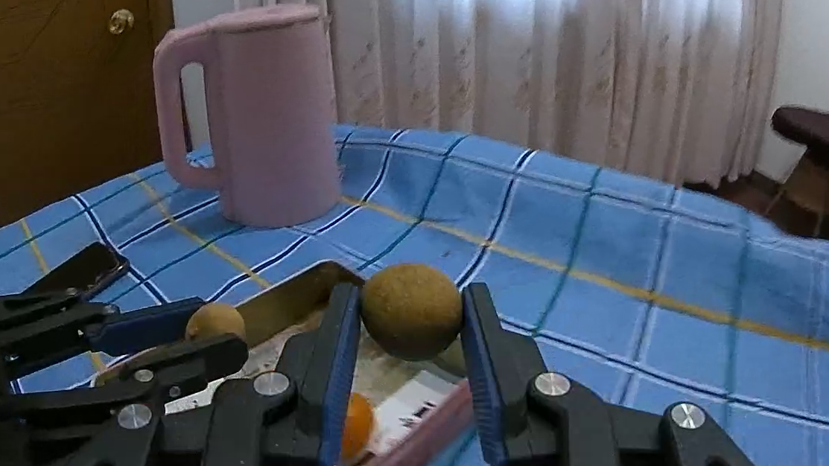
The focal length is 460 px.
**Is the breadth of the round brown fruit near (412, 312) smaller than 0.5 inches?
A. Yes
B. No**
B

